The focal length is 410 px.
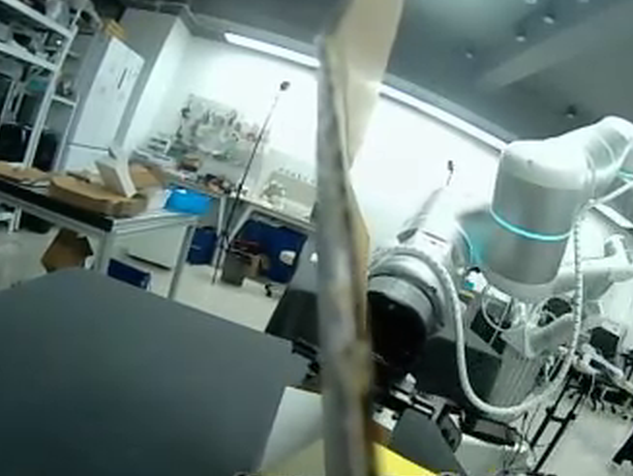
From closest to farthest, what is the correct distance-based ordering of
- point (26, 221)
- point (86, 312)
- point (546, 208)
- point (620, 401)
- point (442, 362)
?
point (546, 208) → point (86, 312) → point (442, 362) → point (26, 221) → point (620, 401)

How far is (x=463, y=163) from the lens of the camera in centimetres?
470.5

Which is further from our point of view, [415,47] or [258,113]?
[258,113]

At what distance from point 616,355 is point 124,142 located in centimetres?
597.3

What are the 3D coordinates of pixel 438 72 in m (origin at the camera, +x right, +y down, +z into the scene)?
(1.347, -1.938, 4.252)

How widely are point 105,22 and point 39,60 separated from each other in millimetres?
896

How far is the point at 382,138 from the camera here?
181.85 inches

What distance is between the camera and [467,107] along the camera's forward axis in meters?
4.341

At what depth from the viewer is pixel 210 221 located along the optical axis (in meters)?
4.271

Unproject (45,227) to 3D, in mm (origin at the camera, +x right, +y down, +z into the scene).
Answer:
(-2337, -177, 2954)

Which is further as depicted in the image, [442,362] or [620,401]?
[620,401]

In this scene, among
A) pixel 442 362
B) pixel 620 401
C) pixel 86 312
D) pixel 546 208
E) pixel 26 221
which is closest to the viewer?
pixel 546 208

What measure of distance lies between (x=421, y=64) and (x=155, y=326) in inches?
175.39

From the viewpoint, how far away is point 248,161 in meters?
4.580

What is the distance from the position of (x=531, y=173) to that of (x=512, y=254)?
0.099 m

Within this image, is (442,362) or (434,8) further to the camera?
(434,8)

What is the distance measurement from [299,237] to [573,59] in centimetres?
333.5

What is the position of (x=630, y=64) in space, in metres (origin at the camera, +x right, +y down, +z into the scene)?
(2.657, -1.658, 2.538)

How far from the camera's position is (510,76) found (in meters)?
3.540

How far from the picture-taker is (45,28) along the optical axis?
7.459ft

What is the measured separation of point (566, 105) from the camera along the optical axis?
3.942 meters

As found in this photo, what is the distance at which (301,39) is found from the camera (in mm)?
4088

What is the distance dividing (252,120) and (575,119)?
12.953ft
